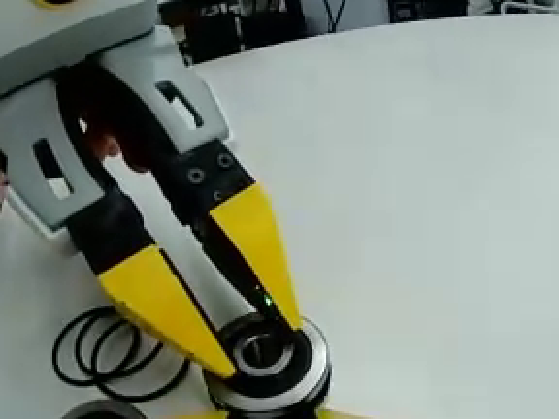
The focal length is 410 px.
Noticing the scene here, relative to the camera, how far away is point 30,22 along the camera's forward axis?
107 mm

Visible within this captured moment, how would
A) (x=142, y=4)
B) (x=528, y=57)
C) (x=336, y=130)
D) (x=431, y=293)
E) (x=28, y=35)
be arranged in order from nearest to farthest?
(x=28, y=35) → (x=142, y=4) → (x=431, y=293) → (x=336, y=130) → (x=528, y=57)

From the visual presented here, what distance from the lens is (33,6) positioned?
0.104 meters

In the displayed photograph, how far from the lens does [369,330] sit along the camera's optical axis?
0.152m

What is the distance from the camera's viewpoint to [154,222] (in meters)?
0.236

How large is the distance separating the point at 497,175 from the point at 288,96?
22.0cm

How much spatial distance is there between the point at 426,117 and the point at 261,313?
242mm

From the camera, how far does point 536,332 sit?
135mm

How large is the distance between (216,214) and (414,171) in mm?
157

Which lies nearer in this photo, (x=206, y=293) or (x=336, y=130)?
(x=206, y=293)

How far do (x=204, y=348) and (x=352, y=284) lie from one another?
81 millimetres

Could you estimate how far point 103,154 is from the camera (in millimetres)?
187

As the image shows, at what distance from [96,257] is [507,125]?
30.4 centimetres

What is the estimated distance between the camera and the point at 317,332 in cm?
13.2

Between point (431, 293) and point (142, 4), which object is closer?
point (142, 4)

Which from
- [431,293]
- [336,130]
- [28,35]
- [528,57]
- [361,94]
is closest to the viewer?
[28,35]

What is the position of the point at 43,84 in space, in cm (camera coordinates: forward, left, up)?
(13.3, 8.8, 4.8)

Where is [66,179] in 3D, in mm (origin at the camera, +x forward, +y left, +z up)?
(123, 70, 10)

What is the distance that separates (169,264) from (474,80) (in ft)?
1.261

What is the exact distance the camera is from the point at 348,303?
0.166 metres

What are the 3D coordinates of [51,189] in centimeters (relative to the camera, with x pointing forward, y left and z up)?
(12.0, 7.5, 0.7)

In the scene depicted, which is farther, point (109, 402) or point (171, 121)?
point (171, 121)

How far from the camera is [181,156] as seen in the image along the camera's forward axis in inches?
5.34
